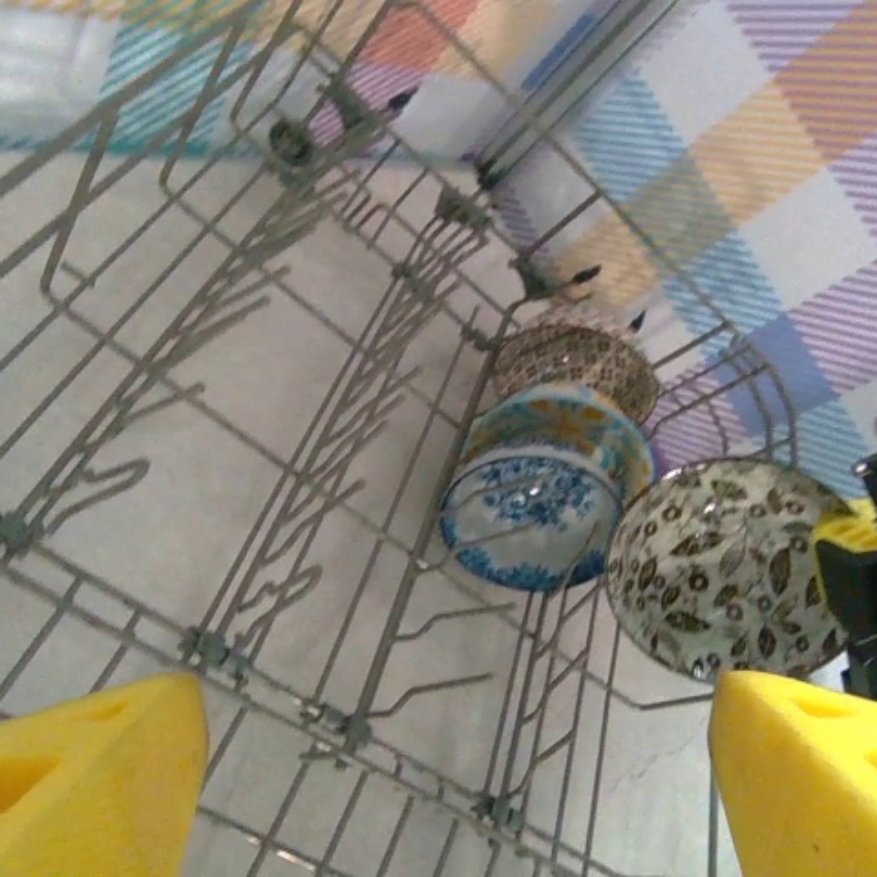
is the brown-patterned bowl located at x=711, y=580 left of the jaws
(Y/N)
N
What advance is still needed to bring the fingertips level with the blue-and-white bowl located at x=528, y=519, in mm?
The forward offset of the blue-and-white bowl located at x=528, y=519 from the gripper's fingertips along the approach axis is 354 mm.
By how much should the gripper move forward to bring its tips level with the brown-patterned bowl located at x=711, y=580, in mm?
In the pointing direction, the distance still to close between the jaws and the brown-patterned bowl located at x=711, y=580 is 227 mm.
Say whether the arm needs to shift left or right to align with the blue-and-white bowl located at x=528, y=519.
To bring the tool in line with the blue-and-white bowl located at x=528, y=519, nudge it right.
